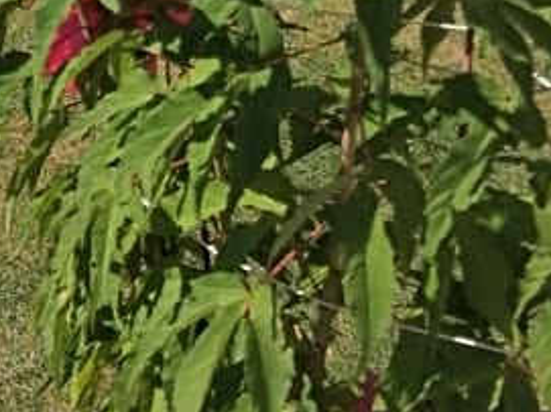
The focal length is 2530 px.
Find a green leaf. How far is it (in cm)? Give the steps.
Location: (371, 287)
Edge pixels: (366, 360), (377, 208)
Apparent size = √((377 − 366)² + (360 − 208)²) = 152 px
Physical size ≈ 9.6 cm
Distance from the camera = focal length × physical size / apparent size = 2530 × 9.6 / 152 = 159.8 cm
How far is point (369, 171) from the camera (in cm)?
163.3
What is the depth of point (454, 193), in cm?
161.2
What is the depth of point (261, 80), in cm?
161.4
